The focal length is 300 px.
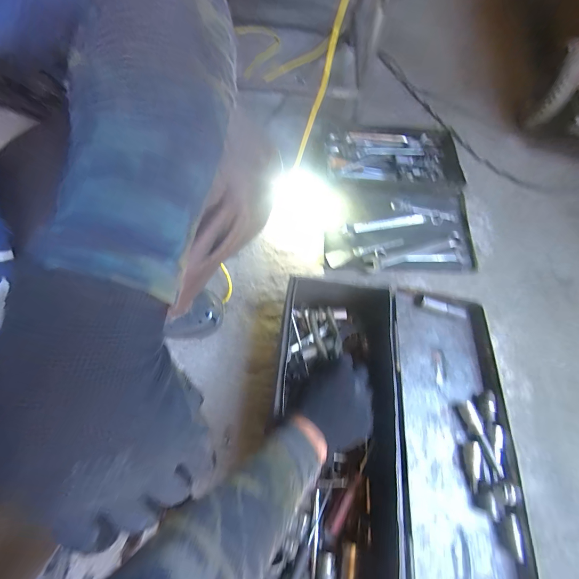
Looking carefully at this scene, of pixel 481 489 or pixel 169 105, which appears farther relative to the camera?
pixel 481 489

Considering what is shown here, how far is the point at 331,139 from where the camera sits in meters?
0.763

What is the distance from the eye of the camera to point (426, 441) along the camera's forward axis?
1.296 feet

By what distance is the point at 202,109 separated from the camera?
0.555ft

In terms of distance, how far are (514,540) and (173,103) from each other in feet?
1.816

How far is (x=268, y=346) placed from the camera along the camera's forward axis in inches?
22.13

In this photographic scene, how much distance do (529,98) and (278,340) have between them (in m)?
0.983

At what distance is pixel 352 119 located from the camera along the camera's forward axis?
0.782m

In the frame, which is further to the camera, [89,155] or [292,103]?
[292,103]

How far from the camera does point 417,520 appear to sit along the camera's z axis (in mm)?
353

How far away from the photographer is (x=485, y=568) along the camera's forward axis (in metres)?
0.355

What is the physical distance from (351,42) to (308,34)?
0.516ft

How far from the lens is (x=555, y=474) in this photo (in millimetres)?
483

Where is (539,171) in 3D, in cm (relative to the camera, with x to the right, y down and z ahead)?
(63.4, -29.9, 75.6)

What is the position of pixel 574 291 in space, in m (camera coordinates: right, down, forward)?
(0.608, 0.004, 0.637)

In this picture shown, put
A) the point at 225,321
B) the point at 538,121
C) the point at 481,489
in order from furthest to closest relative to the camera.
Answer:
the point at 538,121
the point at 225,321
the point at 481,489

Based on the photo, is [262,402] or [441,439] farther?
[262,402]

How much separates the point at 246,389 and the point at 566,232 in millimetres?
811

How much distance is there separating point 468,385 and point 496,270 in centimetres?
33.4

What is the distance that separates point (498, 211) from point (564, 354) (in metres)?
0.359

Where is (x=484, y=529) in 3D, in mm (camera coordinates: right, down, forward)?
(241, 296, 369)

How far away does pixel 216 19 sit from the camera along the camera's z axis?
0.589 feet

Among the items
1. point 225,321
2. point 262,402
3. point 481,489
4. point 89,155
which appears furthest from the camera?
point 225,321
